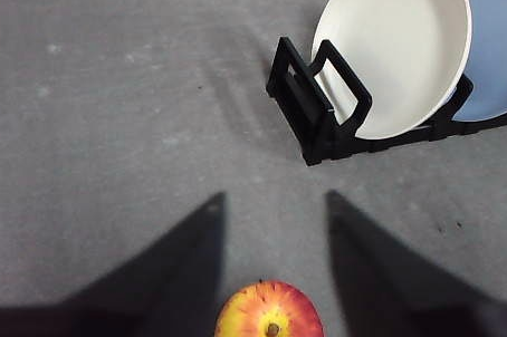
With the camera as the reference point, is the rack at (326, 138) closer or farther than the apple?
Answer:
farther
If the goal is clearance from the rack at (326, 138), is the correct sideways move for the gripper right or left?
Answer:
left
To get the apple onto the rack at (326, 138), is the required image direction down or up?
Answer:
up
